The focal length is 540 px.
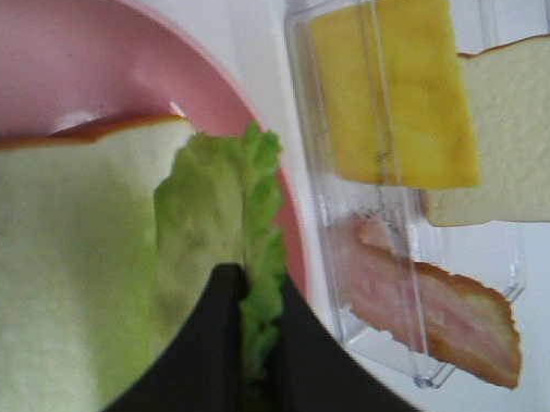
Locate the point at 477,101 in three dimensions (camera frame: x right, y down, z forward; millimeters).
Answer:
(114, -59, 308)

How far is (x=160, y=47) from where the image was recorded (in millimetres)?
169

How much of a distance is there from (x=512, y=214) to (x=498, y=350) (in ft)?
0.398

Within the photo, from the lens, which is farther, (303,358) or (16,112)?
(16,112)

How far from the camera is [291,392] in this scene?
7.3 cm

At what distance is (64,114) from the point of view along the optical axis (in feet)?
0.550

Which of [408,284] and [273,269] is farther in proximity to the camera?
[408,284]

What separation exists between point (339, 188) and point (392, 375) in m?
0.134

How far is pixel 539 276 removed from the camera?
53.9 cm

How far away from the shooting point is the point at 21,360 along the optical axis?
140mm

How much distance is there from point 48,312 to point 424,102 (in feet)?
0.515

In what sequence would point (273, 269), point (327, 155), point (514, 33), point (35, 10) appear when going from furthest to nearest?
point (514, 33) → point (327, 155) → point (35, 10) → point (273, 269)

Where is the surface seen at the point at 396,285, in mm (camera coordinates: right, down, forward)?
(55, 36, 253)

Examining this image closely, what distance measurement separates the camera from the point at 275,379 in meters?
0.084

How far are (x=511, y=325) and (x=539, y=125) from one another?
5.18 inches

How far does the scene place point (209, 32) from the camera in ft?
0.724

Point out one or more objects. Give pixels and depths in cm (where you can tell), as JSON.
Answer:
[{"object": "bread", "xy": [19, 272], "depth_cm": 13.7}, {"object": "lettuce", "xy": [225, 211]}]

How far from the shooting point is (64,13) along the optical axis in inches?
5.87
